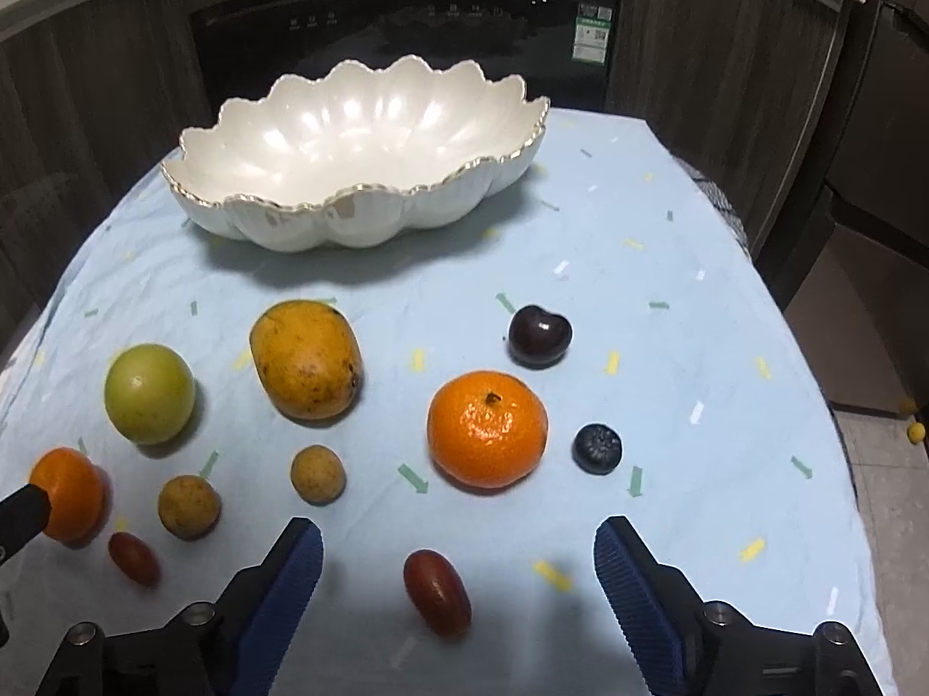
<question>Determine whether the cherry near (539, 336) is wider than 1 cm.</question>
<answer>Yes</answer>
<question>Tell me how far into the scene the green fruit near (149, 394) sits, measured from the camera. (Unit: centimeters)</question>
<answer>16.2 cm</answer>
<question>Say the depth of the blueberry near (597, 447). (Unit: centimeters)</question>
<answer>17.8 cm</answer>
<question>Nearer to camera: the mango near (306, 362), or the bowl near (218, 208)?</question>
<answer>The mango</answer>
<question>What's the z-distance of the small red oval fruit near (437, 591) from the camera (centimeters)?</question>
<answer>14.3 cm</answer>
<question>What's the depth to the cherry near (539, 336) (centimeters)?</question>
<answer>20.2 cm</answer>
